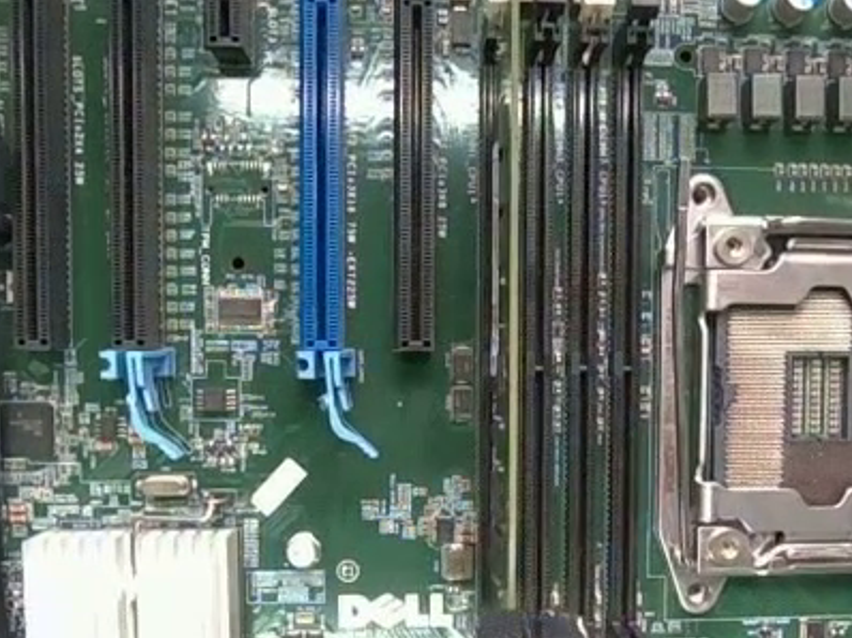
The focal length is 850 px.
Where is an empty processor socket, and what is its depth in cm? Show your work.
Location: (825, 386)
Endpoints: (811, 220), (814, 571)
Size in pixels = √((814 - 811)² + (571 - 220)²) = 351 px
Real size ≈ 8.3 cm
Depth = focal length · real size / size in pixels = 850 · 8.3 / 351 = 20.1 cm
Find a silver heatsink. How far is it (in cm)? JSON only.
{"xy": [133, 624], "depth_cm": 18.3}
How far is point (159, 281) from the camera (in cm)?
18.8
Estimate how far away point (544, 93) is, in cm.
19.0
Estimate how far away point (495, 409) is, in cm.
19.5
